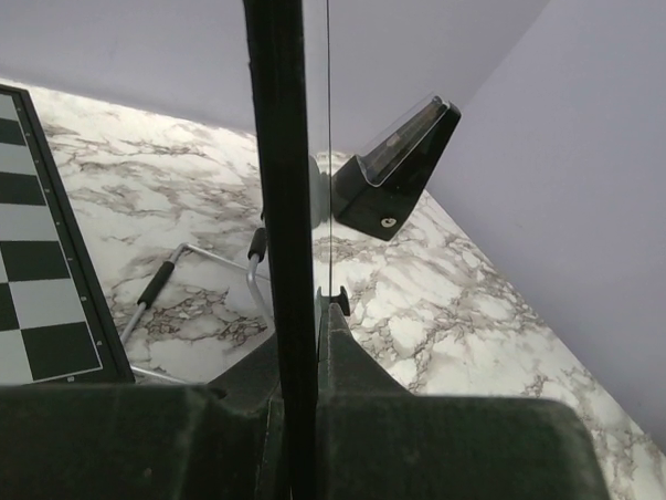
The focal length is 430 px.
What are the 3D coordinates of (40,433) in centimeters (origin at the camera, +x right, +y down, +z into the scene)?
(-2.2, 1.4, 3.2)

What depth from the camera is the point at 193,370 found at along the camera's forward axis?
316 millimetres

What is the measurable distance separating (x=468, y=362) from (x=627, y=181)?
1.486ft

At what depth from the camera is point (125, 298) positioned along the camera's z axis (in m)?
0.328

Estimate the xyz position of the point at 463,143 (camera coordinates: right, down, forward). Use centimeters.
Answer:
(27.7, -22.6, 92.3)

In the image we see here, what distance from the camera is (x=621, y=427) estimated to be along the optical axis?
0.638m

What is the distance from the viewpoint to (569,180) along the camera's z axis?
2.562 feet

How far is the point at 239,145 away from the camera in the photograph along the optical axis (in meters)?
0.605

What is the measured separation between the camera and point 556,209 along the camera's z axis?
0.797m

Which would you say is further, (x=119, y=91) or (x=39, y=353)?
(x=119, y=91)

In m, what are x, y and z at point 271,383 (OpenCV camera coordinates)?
(-0.012, 0.025, 0.081)

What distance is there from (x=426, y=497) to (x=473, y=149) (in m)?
0.951

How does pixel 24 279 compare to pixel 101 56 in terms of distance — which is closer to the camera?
pixel 24 279

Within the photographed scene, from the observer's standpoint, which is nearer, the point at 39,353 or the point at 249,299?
the point at 39,353

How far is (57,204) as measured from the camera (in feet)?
1.084

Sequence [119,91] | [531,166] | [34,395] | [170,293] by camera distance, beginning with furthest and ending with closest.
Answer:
[531,166] > [119,91] > [170,293] > [34,395]

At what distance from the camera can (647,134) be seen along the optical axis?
0.701 m

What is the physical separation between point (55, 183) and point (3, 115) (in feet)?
0.281

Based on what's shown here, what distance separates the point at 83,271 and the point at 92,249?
0.050 m

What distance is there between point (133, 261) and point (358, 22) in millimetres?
469

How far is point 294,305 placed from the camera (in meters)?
0.064

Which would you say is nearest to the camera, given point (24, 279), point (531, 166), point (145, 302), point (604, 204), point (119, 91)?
point (24, 279)

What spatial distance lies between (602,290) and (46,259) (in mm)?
807
